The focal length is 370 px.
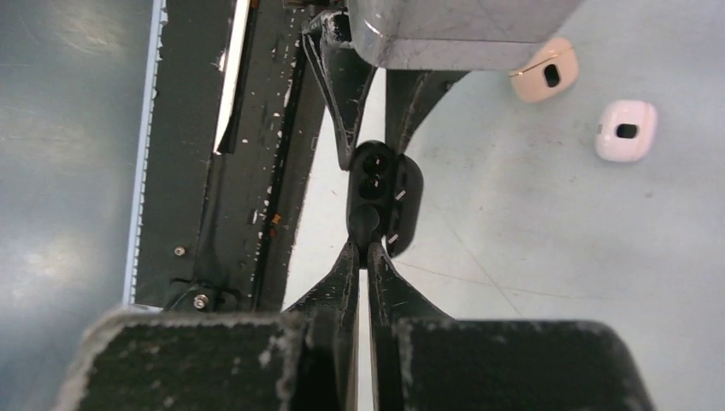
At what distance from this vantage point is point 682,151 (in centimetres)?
34.1

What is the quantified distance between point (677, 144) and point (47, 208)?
0.607 m

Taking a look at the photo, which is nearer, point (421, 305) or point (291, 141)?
point (421, 305)

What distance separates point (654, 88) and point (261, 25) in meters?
0.356

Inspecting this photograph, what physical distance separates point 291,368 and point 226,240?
0.356 meters

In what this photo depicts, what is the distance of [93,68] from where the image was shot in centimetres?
32.7

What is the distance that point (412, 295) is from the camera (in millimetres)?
91

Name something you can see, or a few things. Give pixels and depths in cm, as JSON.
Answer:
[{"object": "white case", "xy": [626, 130], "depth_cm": 31.5}, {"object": "small dark earbud", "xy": [366, 224], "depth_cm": 21.2}]

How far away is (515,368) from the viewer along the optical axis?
0.031 m

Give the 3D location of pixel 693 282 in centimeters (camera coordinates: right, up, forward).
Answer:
(33.5, -7.8, 37.1)

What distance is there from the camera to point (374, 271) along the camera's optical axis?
0.359ft

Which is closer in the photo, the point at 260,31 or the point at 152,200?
the point at 260,31

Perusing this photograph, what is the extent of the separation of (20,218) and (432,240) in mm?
408

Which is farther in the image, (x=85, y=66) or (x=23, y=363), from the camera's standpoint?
(x=23, y=363)

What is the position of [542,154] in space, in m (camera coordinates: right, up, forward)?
(0.165, 0.048, 0.343)

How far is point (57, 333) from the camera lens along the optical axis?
391 mm

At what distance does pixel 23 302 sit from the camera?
382mm

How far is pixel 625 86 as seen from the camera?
32.8 centimetres
